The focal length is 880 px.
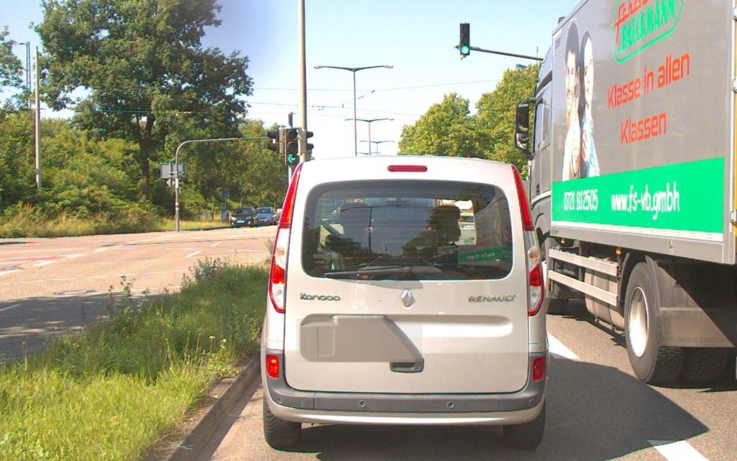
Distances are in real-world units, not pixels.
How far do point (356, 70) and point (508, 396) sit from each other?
5530 cm

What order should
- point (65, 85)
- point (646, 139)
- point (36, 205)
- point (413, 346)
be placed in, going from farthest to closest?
point (65, 85) > point (36, 205) > point (646, 139) > point (413, 346)

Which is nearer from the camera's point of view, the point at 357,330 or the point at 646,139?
the point at 357,330

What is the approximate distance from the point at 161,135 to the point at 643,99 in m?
68.7

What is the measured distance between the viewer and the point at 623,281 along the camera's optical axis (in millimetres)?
8625

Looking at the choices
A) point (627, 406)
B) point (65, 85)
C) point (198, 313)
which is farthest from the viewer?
point (65, 85)

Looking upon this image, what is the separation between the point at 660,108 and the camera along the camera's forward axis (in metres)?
7.19

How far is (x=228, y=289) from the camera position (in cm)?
1233

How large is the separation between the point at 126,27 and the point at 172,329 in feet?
208

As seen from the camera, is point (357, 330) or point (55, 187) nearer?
point (357, 330)

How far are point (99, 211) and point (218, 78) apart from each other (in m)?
25.4

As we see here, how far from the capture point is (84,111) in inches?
2876

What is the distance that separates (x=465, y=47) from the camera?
2302 cm

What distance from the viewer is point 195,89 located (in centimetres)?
7334

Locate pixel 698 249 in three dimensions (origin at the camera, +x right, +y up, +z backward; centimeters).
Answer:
(222, -12, -590)

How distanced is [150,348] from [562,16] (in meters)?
7.14

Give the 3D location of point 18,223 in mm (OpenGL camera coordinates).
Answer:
(-17605, 338, -44554)

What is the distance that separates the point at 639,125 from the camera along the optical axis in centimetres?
787

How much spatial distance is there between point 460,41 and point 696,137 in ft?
57.1

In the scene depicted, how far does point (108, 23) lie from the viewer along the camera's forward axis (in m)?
72.7

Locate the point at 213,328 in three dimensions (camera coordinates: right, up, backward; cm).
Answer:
(-156, -95, -896)

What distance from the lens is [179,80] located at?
249 feet

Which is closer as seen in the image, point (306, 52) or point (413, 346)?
point (413, 346)
